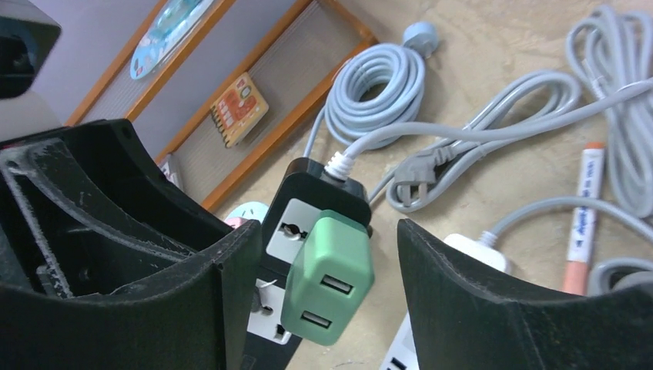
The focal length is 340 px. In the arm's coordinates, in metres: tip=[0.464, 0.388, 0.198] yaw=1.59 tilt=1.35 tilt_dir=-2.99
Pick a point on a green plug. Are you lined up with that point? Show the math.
Green plug: pixel (329, 281)
Where the gripper would land if lowered straight down: (329, 224)
Offset right in the image ≈ 0.008 m
Offset up in the image ≈ -0.027 m
Image right, in the arm's axes = (cos(yaw), sin(yaw)) = (cos(1.59), sin(1.59)) = (-0.019, 1.000)
Image up, in the arm's axes = (-sin(yaw), cos(yaw)) = (-1.000, -0.019)
Move = offset right × image right + offset up × image up = 0.008 × (-0.019, 1.000) + (-0.027) × (-1.000, -0.019) = (0.027, 0.009) m
New position = tip + move = (0.464, 0.388) + (0.027, 0.009) = (0.491, 0.397) m
Length of the move = √(0.027² + 0.009²) = 0.028 m
Lined up (within 0.02 m)? 0.028 ≥ 0.02, so no
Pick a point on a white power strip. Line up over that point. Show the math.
White power strip: pixel (397, 352)
Where the gripper would land if lowered straight down: (329, 224)
Offset right in the image ≈ -0.033 m, ignoring height (the point only appears right of the landing spot because of the viewpoint)
Offset up in the image ≈ -0.057 m
Image right, in the arm's axes = (cos(yaw), sin(yaw)) = (cos(1.59), sin(1.59)) = (-0.019, 1.000)
Image up, in the arm's axes = (-sin(yaw), cos(yaw)) = (-1.000, -0.019)
Move = offset right × image right + offset up × image up = -0.033 × (-0.019, 1.000) + (-0.057) × (-1.000, -0.019) = (0.058, -0.032) m
New position = tip + move = (0.464, 0.388) + (0.058, -0.032) = (0.522, 0.356) m
Length of the move = √(0.058² + (-0.032)²) = 0.066 m
Lined up to begin with (within 0.02 m)? 0.066 ≥ 0.02, so no
